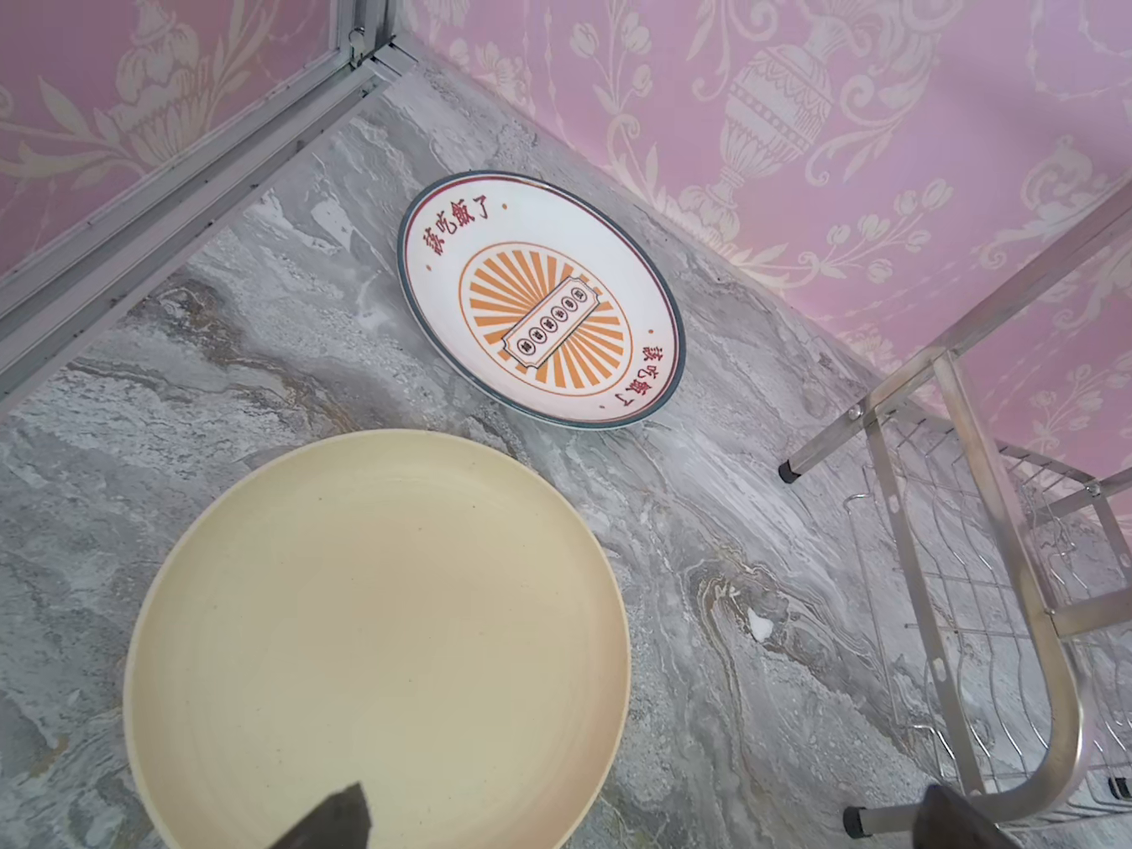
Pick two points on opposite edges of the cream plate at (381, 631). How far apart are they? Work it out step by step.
Physical size ~ 19.4 cm
Edges: (146, 598), (612, 758)
Apparent size = sqrt((612 - 146)**2 + (758 - 598)**2) = 493 px
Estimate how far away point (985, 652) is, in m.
0.48
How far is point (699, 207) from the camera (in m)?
0.54
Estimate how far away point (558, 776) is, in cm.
26.2
